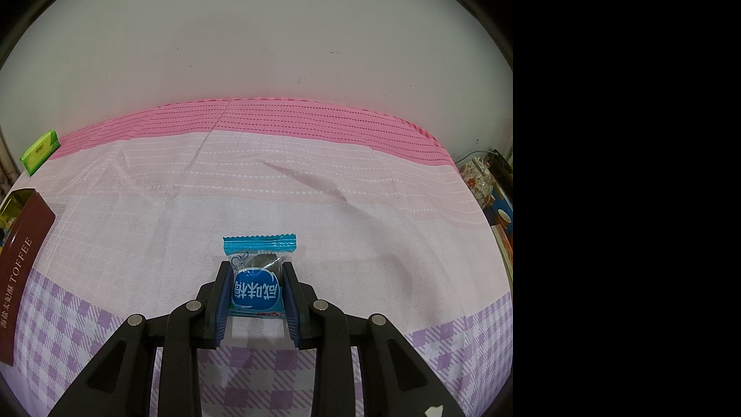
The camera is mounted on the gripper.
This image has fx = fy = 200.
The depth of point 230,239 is 4.7 inches.
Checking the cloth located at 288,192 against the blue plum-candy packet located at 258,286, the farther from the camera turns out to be the cloth.
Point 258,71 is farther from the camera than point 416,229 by 6.4 inches.
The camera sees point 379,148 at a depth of 9.5 inches.
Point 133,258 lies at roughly 5.2 inches from the camera.
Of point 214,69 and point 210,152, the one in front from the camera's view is point 210,152.
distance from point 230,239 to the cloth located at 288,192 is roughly 3.2 inches
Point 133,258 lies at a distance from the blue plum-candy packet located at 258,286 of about 4.1 inches.
